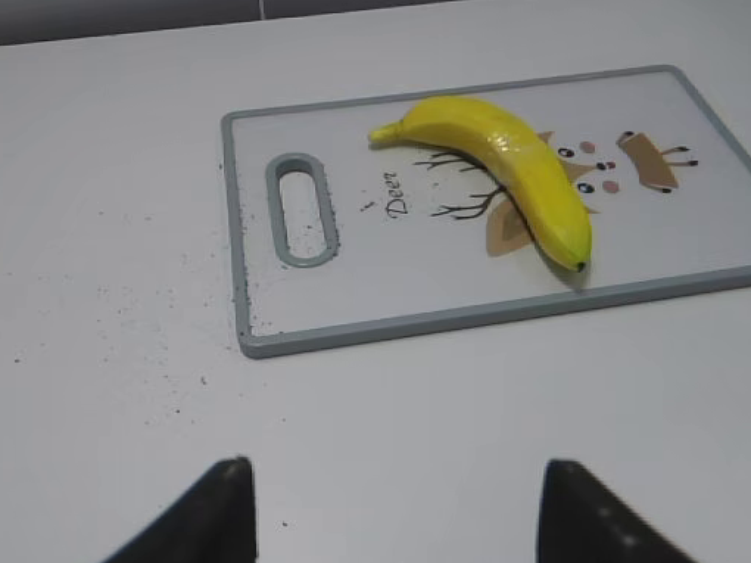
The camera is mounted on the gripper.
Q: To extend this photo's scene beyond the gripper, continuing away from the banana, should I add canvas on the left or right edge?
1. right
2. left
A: 2
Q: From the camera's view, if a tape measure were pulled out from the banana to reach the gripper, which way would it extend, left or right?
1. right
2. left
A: 2
